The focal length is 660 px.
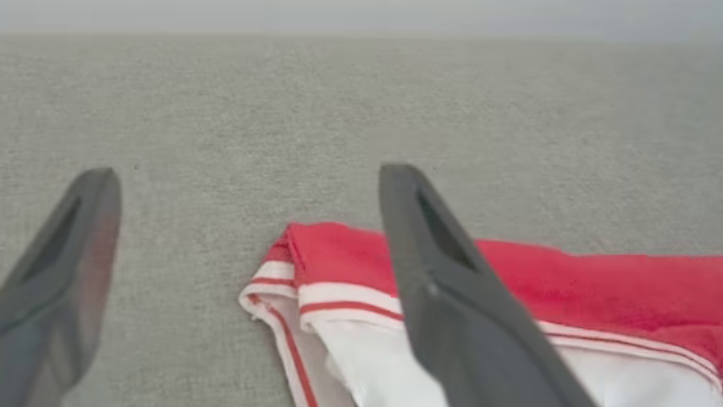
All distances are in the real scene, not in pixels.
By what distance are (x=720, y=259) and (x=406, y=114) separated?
0.152m

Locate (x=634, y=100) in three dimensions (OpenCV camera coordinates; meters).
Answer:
(0.152, -0.059, 0.388)

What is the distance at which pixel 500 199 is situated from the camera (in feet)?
1.040

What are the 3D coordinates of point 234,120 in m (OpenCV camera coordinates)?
(-0.064, -0.041, 0.323)

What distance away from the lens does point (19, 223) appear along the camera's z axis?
0.265 m

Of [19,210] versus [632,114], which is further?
[632,114]

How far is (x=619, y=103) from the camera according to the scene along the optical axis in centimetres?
38.4

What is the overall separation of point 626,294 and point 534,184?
6.1 cm

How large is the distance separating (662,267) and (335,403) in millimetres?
157

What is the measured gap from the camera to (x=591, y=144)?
354 mm

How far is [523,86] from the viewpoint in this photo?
0.379 m

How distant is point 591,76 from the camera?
1.301 feet

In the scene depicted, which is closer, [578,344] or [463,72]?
[578,344]

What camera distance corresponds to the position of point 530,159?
0.339 m

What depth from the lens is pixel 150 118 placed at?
12.45 inches

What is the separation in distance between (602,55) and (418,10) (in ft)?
0.948

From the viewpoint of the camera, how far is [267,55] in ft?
1.186

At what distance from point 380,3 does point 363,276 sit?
448 mm

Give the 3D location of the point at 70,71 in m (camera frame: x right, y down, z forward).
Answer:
(-0.157, -0.069, 0.331)

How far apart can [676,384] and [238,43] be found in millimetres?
258
